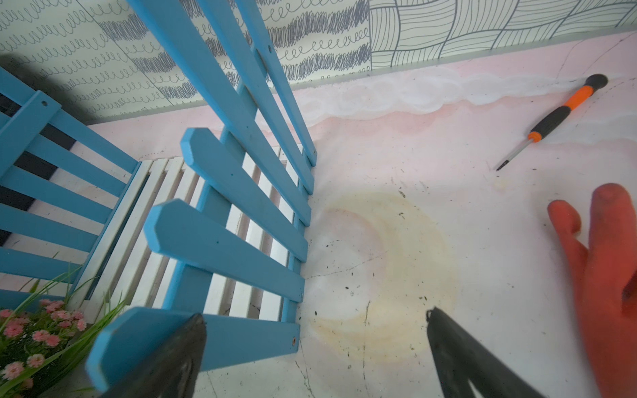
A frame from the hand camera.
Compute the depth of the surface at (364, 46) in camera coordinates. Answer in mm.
335
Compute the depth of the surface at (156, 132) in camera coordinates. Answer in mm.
410
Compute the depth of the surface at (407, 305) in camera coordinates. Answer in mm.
199
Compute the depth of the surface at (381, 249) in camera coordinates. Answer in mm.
225
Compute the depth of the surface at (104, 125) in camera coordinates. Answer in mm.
468
